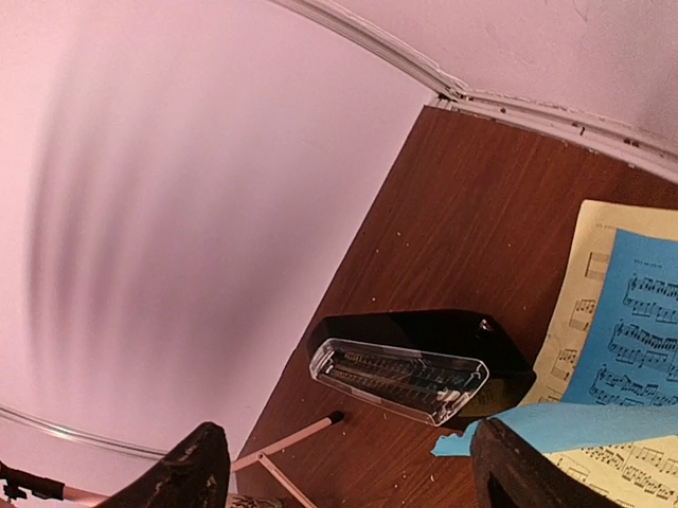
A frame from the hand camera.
need distance the spot at (137, 57) to the spot at (76, 404)
[A] 1553 millimetres
[B] 281 millimetres
[C] 878 millimetres
[D] 497 millimetres
C
How far into the scene is the spot at (453, 477), counting from the camera?
[A] 115 millimetres
[B] 229 millimetres
[C] 323 millimetres
[D] 162 millimetres
C
How far into the scene is the spot at (614, 132), counting from the camera?
[A] 567 millimetres
[B] 147 millimetres
[C] 289 millimetres
C
Quick one: how much further out is the spot at (76, 404) than the spot at (137, 57)?
[A] 273 millimetres
[B] 518 millimetres
[C] 144 millimetres
[D] 76 millimetres
A
How far is the spot at (333, 159) from me, looking through this camera?
[A] 1193 millimetres
[B] 629 millimetres
[C] 4285 millimetres
[D] 2261 millimetres
B
